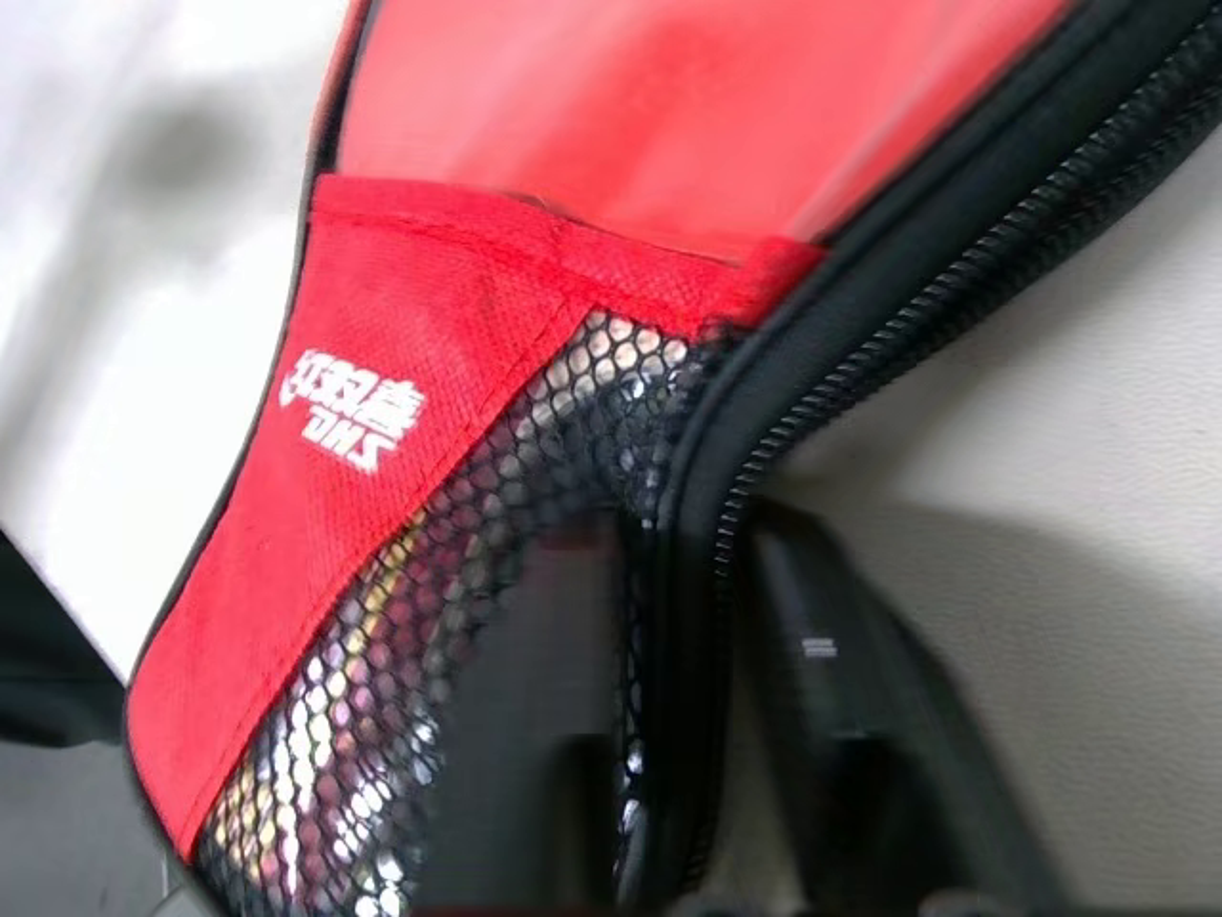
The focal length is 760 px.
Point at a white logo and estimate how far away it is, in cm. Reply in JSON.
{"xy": [363, 411], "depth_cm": 11.7}
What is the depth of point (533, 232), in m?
0.107
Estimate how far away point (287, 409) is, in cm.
13.0
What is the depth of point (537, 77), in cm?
12.5
